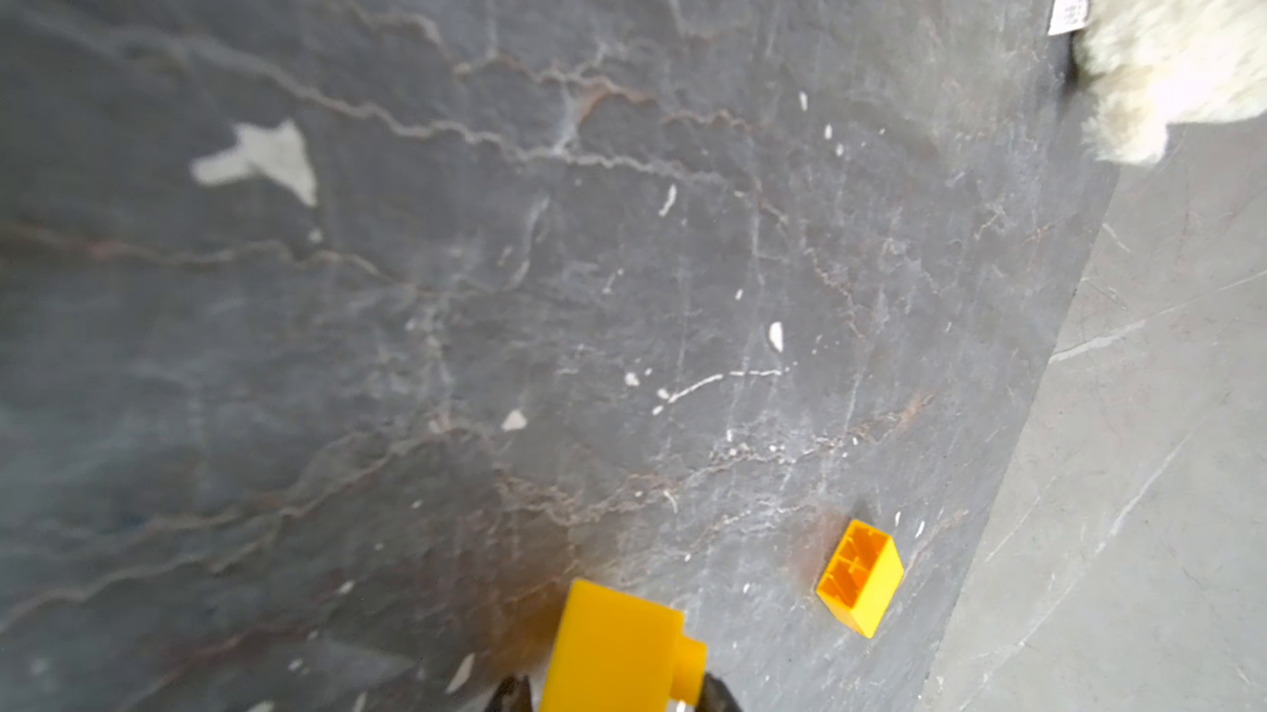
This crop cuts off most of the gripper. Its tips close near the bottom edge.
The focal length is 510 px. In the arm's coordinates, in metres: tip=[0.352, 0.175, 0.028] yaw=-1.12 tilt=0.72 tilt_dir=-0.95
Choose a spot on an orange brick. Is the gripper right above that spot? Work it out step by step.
Orange brick: pixel (608, 711)
Going straight down, the gripper lands at: (623, 700)
Gap right in the picture: about -0.010 m
Gap up in the picture: about 0.010 m (as if seen from straight overhead; perspective puts the point's pixel below the landing spot)
Picture right, in the arm's axes = (cos(yaw), sin(yaw)) = (cos(-1.12), sin(-1.12)) = (0.436, -0.900)
Picture up, in the arm's axes = (-sin(yaw), cos(yaw)) = (0.900, 0.436)
Move = gap right * picture right + gap up * picture up = -0.010 * (0.436, -0.900) + 0.010 * (0.900, 0.436) = (0.005, 0.013) m
New position = tip + move = (0.352, 0.175) + (0.005, 0.013) = (0.357, 0.188) m
Distance to move = sqrt(0.005^2 + 0.013^2) = 0.014 m
Lined up (within 0.02 m)? 0.014 < 0.02, so yes
